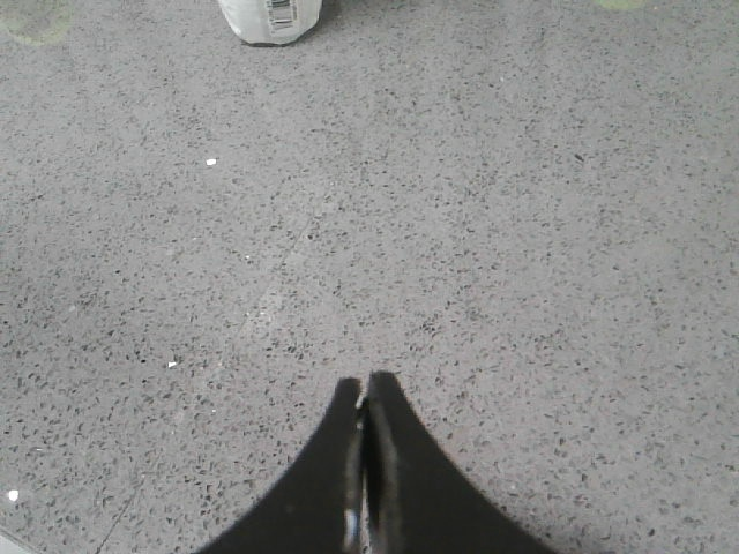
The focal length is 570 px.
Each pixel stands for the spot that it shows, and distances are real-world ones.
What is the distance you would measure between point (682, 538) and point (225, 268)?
0.743ft

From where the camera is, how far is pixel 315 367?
0.255 meters

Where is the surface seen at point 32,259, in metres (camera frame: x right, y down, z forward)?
(-0.181, -0.003, 0.313)

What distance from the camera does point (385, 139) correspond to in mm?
339

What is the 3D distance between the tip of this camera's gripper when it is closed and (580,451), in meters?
0.138

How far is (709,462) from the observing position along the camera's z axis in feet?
0.702

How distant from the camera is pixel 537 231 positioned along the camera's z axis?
0.939ft

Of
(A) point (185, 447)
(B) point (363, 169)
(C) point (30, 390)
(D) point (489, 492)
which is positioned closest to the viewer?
(D) point (489, 492)

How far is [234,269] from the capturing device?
293mm

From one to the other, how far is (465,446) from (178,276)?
0.545ft

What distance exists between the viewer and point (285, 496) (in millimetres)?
72

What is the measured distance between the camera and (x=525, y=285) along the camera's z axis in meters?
0.268

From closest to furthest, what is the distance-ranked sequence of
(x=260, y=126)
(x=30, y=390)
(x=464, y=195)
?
(x=30, y=390)
(x=464, y=195)
(x=260, y=126)

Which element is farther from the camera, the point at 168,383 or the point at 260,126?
the point at 260,126

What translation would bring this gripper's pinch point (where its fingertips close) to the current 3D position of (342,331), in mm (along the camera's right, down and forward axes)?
(-14, 0, 148)

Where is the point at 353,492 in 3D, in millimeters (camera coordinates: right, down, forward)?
(-2, 30, 74)

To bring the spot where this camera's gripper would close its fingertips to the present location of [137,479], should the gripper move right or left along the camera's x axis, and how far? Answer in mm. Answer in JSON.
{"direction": "left", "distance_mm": 96}

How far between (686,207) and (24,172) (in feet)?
1.244

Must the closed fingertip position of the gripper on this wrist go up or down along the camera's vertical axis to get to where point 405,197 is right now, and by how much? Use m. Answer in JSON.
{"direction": "up", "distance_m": 0.068}

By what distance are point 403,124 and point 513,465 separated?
20.8 centimetres

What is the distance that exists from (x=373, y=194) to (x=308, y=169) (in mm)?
45

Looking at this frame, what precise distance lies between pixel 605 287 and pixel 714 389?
5.9cm

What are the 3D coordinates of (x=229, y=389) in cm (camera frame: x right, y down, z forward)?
(-6.1, 5.6, 25.4)

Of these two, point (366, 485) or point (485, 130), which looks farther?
point (485, 130)

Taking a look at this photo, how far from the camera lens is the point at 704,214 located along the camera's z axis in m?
0.281

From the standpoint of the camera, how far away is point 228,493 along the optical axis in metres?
0.227

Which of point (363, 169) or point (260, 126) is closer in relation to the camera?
point (363, 169)
